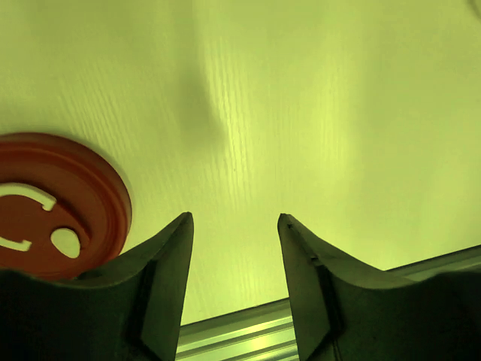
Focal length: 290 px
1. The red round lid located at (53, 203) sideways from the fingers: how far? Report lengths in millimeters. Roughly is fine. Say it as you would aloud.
One hundred nineteen millimetres left.
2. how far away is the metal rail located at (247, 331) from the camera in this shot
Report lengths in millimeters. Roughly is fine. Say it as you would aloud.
Two hundred ninety-nine millimetres.
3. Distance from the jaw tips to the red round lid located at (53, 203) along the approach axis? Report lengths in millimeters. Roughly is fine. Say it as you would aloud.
Twenty-eight millimetres.
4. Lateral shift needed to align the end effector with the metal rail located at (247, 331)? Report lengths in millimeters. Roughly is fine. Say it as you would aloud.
Eight millimetres right.
